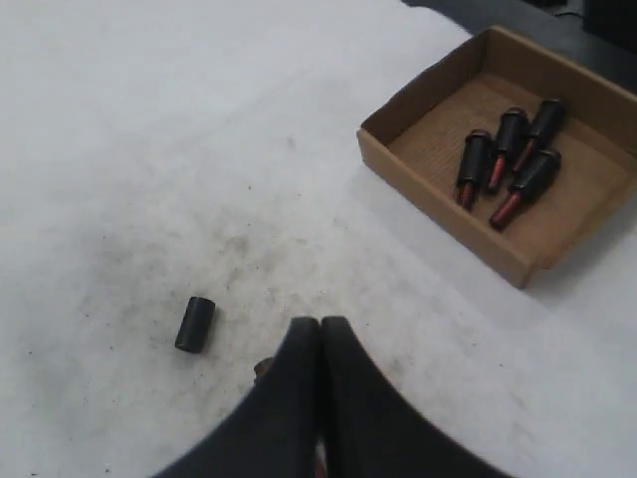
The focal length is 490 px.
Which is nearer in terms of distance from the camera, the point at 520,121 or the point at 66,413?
the point at 66,413

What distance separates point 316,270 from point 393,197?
8.2 cm

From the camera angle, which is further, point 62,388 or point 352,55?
point 352,55

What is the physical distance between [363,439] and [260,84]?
0.420 metres

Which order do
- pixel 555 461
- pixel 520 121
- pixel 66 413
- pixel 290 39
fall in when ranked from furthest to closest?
pixel 290 39 > pixel 520 121 > pixel 66 413 > pixel 555 461

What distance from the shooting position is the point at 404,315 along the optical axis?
1.055ft

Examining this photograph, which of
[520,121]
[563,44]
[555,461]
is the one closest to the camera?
[555,461]

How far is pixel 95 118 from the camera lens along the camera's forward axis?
0.461 m

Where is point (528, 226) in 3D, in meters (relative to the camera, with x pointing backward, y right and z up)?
(-0.341, 0.145, -0.007)

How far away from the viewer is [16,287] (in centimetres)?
37.5

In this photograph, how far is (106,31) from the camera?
531mm

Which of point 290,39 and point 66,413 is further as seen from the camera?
point 290,39

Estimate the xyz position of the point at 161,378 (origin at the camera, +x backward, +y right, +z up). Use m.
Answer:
(-0.322, -0.104, -0.106)

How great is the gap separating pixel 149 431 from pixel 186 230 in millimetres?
144

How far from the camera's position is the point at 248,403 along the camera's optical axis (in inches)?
3.09

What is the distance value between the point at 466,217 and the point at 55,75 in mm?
436

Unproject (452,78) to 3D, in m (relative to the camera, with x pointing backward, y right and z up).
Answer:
(-0.402, 0.109, 0.114)

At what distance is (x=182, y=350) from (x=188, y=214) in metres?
0.109

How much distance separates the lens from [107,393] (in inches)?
12.66

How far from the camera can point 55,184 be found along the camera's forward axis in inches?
16.69

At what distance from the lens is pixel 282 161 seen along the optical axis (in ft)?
1.321

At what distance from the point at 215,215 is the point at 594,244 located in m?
0.272

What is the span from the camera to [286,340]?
10.2cm
